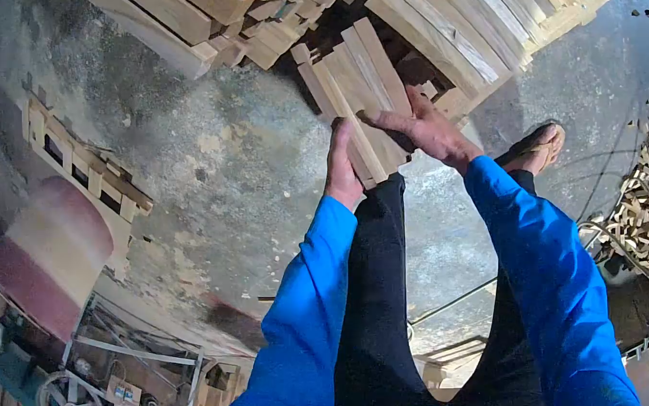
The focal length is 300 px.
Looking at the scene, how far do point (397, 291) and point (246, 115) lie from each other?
64.2 centimetres

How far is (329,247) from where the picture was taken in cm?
43.8

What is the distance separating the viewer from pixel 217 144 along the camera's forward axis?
93.2 cm

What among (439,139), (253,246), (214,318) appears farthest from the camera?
(214,318)

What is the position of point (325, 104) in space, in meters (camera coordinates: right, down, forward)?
(-0.003, -0.146, 0.427)

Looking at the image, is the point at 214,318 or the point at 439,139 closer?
the point at 439,139

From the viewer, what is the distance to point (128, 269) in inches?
66.94

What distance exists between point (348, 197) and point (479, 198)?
210mm

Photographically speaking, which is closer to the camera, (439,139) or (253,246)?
(439,139)

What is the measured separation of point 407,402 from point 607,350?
425mm

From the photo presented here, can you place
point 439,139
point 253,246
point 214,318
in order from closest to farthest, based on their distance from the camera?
point 439,139 → point 253,246 → point 214,318

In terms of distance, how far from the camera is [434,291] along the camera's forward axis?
128.3cm

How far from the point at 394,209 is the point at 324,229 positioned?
309mm

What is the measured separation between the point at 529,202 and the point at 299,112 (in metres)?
0.662

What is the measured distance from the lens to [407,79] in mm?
485

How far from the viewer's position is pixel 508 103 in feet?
2.164

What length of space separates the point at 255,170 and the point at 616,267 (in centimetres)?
162.4

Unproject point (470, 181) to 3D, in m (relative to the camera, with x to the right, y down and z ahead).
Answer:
(0.191, -0.031, 0.357)

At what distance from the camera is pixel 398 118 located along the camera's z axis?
0.387m

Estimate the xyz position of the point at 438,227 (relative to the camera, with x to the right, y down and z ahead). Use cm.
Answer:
(41.0, 8.7, 101.4)

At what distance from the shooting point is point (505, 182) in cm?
32.0

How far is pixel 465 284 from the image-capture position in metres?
1.184
